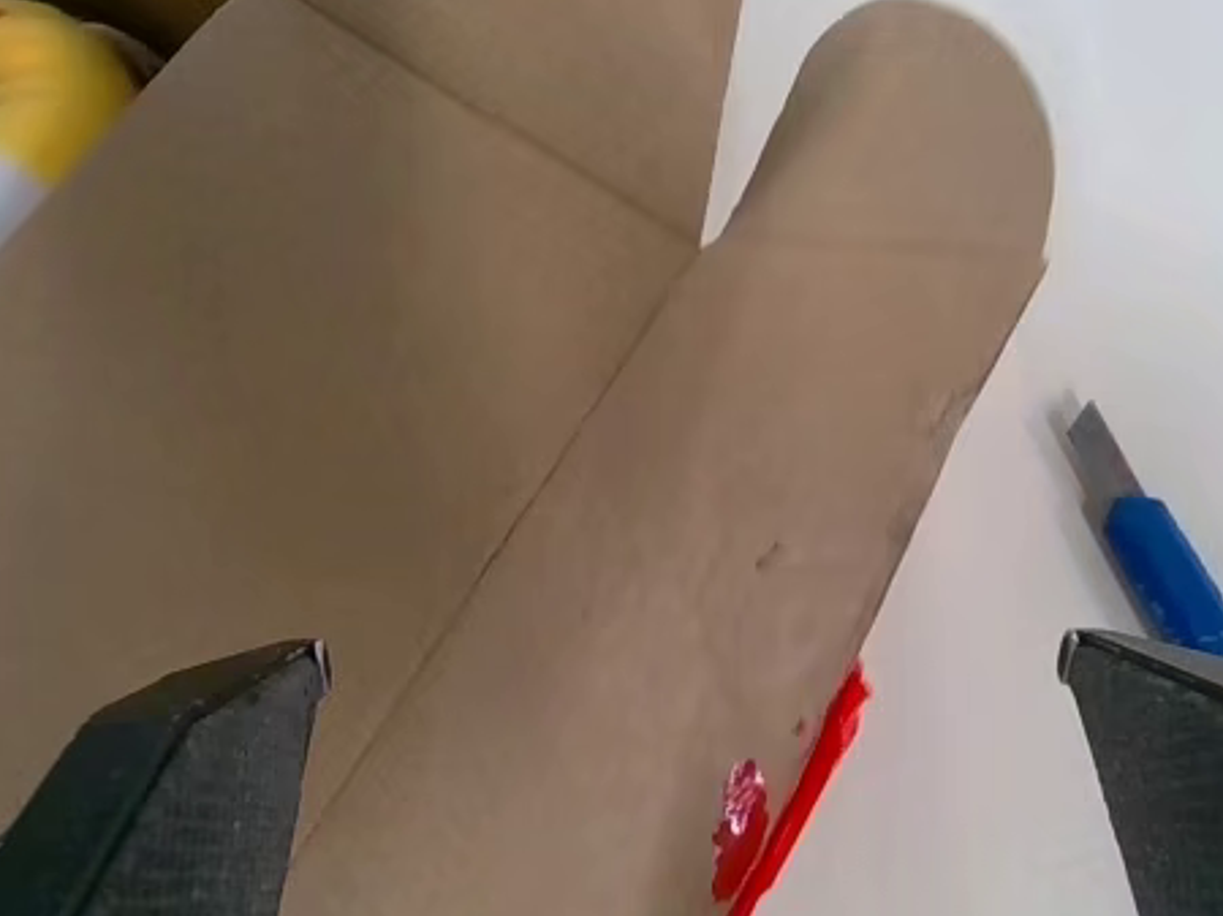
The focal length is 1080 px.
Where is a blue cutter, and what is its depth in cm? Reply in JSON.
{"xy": [1170, 566], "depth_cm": 22.3}
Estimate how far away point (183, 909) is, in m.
0.07
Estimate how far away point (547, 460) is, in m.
0.21
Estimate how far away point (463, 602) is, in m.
0.19
